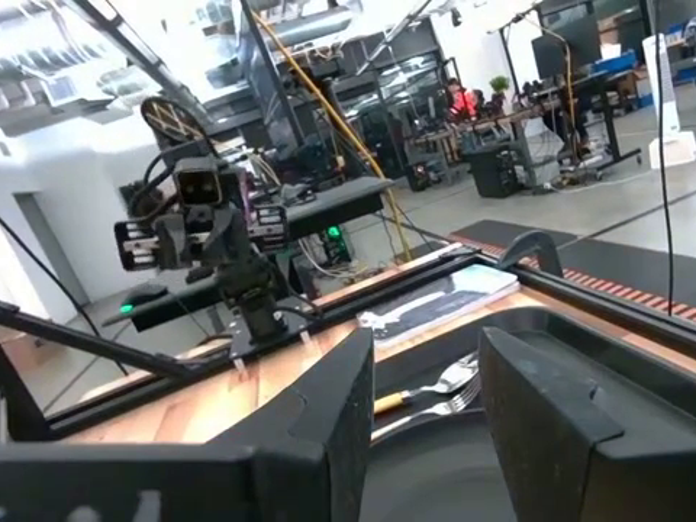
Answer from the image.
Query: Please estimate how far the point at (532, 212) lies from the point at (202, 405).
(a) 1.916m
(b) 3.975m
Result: b
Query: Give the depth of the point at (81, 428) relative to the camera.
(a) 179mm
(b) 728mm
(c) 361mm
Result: b
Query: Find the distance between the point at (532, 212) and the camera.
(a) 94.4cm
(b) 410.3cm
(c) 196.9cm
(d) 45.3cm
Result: b
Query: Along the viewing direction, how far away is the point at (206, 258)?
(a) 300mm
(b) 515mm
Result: b
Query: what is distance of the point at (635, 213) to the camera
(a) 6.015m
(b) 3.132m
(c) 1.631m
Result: b
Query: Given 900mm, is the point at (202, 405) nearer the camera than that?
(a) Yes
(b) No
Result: a
